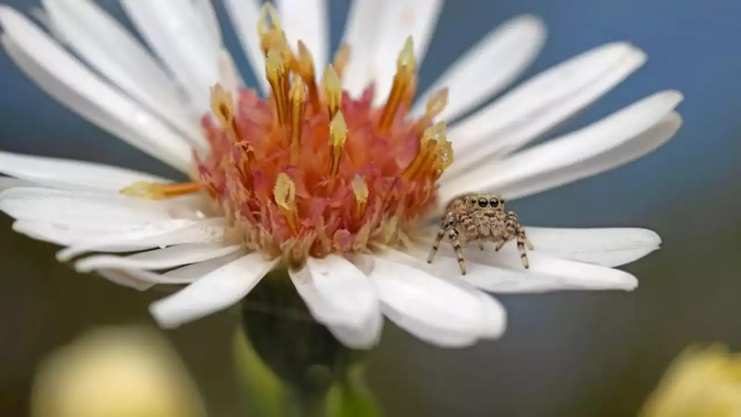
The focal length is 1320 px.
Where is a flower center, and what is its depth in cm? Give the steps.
Location: (319, 156)
Opposite edges: (125, 190), (452, 156)
Size in pixels = √((452 − 125)² + (190 − 156)²) = 329 px
Actual size ≈ 1.1 cm
Distance = focal length × actual size / size in pixels = 1320 × 1.1 / 329 = 4.4 cm
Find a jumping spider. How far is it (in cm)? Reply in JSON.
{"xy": [480, 226], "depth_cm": 4.0}
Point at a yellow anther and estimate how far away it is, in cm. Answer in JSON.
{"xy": [400, 84], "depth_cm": 4.6}
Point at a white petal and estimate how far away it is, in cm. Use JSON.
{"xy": [565, 150], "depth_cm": 4.5}
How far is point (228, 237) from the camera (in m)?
0.042
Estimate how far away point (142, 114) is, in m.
0.047
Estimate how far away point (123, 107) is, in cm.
4.6
